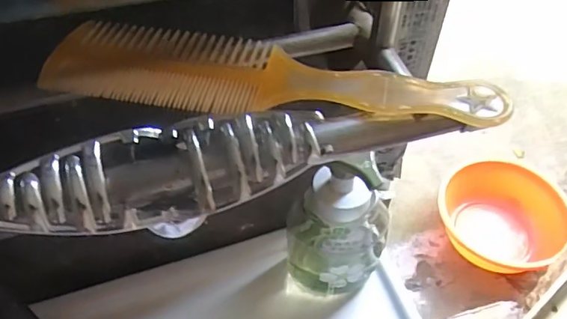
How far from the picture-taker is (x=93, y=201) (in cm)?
19.1

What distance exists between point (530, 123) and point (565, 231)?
1.895ft

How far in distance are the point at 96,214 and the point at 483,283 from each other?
140.1 cm

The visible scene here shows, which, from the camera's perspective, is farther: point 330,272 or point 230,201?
point 330,272

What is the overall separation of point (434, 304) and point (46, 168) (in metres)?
1.357

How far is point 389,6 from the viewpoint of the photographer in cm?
24.1

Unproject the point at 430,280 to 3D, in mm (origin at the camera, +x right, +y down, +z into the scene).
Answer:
(403, 331, 1417)

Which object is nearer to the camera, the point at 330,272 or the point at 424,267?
the point at 330,272

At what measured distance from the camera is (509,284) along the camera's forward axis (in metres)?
1.403

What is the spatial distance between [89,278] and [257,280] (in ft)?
0.487

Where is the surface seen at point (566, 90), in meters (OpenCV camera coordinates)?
(1.066, -0.260, 1.947)

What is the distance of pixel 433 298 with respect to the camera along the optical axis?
140.1 centimetres

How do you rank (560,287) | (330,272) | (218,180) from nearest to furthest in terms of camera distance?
(218,180)
(330,272)
(560,287)

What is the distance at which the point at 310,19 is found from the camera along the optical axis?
0.307 metres

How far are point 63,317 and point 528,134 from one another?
70.78 inches

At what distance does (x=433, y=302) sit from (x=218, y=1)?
1.281 metres

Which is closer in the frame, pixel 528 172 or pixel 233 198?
pixel 233 198

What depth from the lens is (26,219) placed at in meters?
0.181

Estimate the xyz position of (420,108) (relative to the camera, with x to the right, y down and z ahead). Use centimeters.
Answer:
(5.8, -2.1, 22.0)

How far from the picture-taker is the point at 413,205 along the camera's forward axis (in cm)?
157.3

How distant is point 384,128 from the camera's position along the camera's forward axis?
221mm

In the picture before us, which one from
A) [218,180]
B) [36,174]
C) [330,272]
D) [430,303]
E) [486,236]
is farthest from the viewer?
[486,236]

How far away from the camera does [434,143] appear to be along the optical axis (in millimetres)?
1622
